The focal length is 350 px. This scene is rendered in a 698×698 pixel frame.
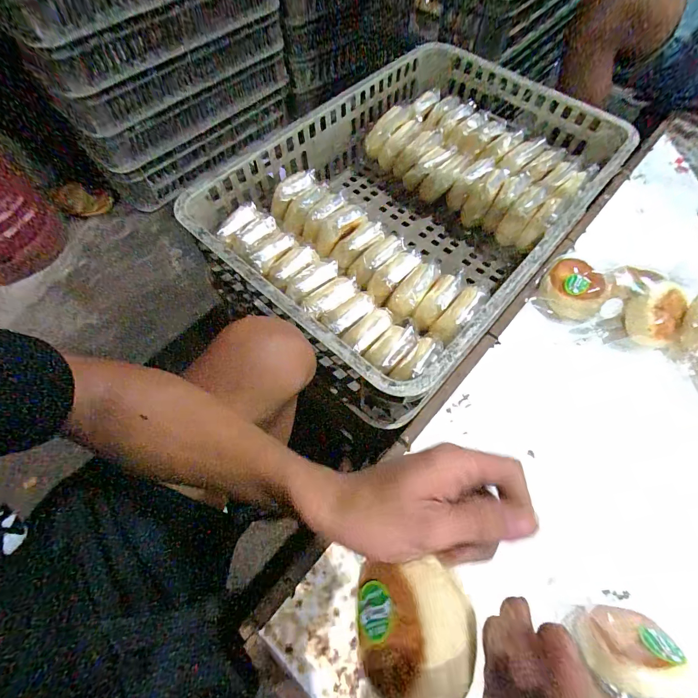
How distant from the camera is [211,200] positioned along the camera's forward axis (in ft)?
1.73

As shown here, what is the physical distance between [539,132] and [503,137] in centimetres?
6.3

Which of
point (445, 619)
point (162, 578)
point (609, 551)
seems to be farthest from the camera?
point (609, 551)

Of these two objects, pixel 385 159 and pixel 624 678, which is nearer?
pixel 624 678

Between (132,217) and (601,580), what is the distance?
703mm

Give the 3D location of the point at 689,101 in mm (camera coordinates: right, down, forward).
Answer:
(714, -517, 732)

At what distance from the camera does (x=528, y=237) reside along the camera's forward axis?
0.56m

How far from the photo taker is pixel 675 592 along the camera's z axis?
39.6 centimetres

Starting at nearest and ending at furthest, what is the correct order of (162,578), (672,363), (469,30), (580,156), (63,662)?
(63,662)
(162,578)
(672,363)
(580,156)
(469,30)

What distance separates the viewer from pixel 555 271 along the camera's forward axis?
0.54 meters

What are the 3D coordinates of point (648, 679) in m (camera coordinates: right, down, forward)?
(0.261, 0.287, 0.305)

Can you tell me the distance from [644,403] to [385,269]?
408 mm

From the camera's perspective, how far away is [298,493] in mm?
219

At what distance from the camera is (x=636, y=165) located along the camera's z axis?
2.301 feet

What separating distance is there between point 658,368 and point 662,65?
70.3cm

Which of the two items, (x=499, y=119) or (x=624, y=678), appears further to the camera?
(x=499, y=119)

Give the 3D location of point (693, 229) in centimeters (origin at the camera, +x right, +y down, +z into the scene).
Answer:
(62.2, -21.6, 63.1)

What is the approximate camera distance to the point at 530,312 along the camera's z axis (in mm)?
536

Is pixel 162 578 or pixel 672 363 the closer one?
pixel 162 578

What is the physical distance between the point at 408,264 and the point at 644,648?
47.0cm

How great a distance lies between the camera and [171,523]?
0.37 metres

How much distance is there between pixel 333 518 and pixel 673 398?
0.53 metres

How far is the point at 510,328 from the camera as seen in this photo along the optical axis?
20.96 inches
